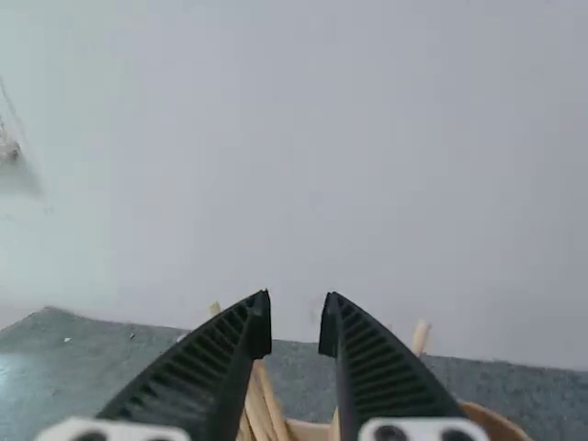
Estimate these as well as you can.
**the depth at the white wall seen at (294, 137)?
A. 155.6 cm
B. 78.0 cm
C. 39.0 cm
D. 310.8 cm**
C

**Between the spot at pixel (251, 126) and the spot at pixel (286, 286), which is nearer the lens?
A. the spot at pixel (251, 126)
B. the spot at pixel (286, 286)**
A

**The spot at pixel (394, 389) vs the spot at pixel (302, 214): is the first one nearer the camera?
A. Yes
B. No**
A

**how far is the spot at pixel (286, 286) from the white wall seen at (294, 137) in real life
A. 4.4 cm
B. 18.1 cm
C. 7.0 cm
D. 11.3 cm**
B

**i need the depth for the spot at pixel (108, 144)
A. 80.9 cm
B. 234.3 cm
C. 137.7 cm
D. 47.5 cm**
D

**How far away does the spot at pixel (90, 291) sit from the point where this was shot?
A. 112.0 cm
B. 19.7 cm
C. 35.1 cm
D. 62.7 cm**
D

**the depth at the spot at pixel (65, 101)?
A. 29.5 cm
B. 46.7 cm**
B

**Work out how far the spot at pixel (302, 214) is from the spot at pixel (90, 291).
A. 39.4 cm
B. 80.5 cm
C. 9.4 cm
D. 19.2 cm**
A

